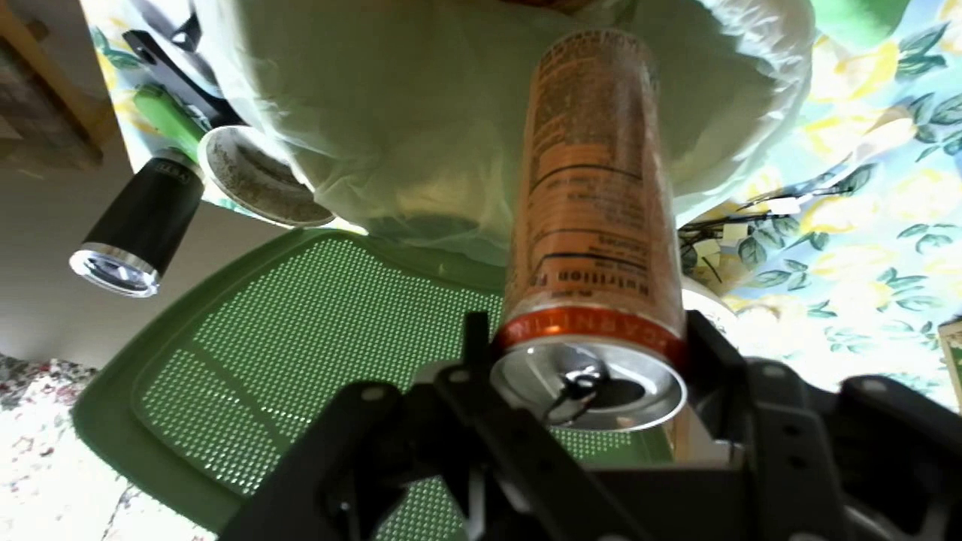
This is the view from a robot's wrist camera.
Any idea how wide the can is (cm)?
Answer: around 4.7 centimetres
